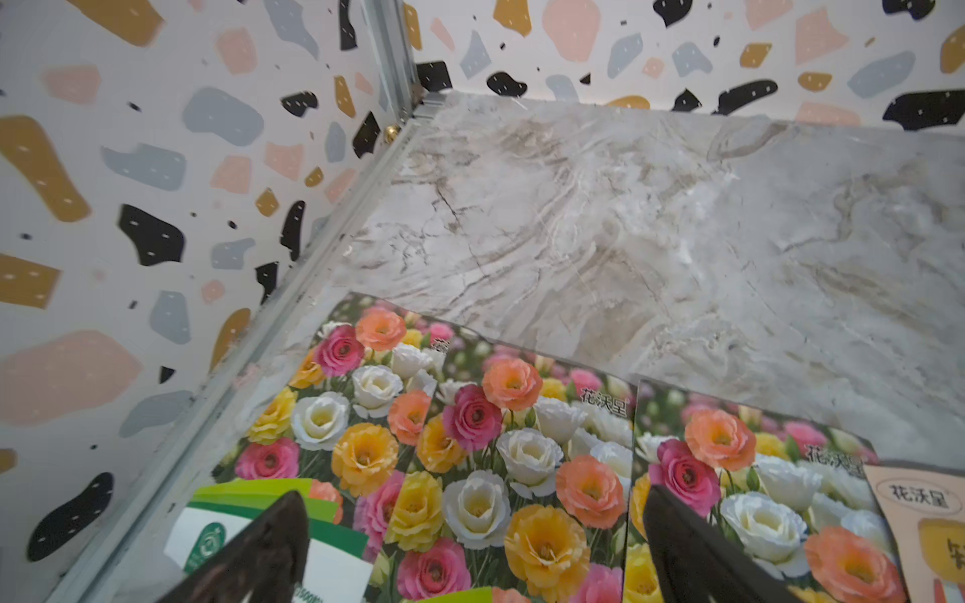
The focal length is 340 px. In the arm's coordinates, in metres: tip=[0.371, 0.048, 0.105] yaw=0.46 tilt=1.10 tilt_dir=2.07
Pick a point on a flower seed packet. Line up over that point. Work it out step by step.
Flower seed packet: pixel (510, 511)
Spot straight below the gripper: (490, 538)
Gap right in the image ≈ 0.011 m
Gap up in the image ≈ 0.011 m
Image right, in the arm's axes = (cos(yaw), sin(yaw)) = (cos(0.46), sin(0.46)) = (0.896, 0.444)
Image up, in the arm's axes = (-sin(yaw), cos(yaw)) = (-0.444, 0.896)
Move = gap right × image right + gap up × image up = 0.011 × (0.896, 0.444) + 0.011 × (-0.444, 0.896) = (0.005, 0.015) m
Target = tip + move = (0.371, 0.048) + (0.005, 0.015) = (0.376, 0.063) m
Distance to move = √(0.005² + 0.015²) = 0.016 m
Already lined up (within 0.02 m)? 0.016 < 0.02, so yes
